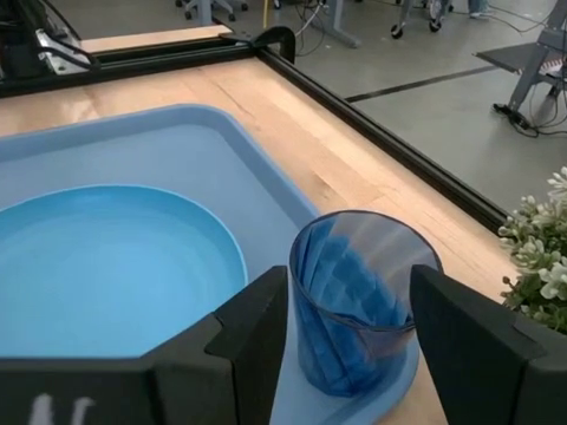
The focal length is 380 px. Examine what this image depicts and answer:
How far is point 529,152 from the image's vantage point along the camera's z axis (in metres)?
2.138

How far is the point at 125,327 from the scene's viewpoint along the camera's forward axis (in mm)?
297

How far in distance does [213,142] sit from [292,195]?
15.6cm

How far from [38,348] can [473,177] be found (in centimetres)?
202.6

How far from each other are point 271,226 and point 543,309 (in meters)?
0.264

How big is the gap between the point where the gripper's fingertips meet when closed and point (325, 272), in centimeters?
16.4

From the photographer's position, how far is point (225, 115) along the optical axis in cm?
51.1

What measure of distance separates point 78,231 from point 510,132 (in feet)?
8.463

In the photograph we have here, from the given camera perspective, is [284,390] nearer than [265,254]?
Yes

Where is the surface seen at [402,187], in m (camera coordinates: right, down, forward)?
(0.144, -0.031, 0.453)

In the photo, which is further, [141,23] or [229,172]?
[141,23]

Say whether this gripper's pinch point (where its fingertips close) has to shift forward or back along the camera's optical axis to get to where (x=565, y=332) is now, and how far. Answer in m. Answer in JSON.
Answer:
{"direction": "forward", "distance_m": 0.045}

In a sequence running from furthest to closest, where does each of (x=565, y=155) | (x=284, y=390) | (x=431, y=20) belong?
(x=431, y=20) > (x=565, y=155) > (x=284, y=390)

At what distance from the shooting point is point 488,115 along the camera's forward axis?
8.027 ft

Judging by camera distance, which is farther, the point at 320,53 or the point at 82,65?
the point at 320,53

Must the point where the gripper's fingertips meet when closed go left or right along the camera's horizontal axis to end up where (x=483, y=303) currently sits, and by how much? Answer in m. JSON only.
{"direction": "right", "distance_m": 0.023}

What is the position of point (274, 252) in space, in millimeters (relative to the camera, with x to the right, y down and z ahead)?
(-8, 38, 367)

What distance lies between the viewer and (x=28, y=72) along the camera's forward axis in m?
0.548

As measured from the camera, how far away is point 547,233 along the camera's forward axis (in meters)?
0.193

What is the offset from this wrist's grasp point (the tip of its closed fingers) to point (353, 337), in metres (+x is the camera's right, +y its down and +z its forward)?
(0.019, 0.048, 0.093)

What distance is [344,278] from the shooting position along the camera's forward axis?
10.81 inches

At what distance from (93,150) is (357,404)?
403mm

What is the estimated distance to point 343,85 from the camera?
8.493 feet

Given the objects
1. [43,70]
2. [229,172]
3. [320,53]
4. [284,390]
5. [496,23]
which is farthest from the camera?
[496,23]

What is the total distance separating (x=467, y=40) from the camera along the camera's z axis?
352.6 cm

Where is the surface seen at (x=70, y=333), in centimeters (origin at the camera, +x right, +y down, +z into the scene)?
(-15.7, 9.0, 29.2)

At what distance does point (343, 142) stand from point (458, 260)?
0.226 meters
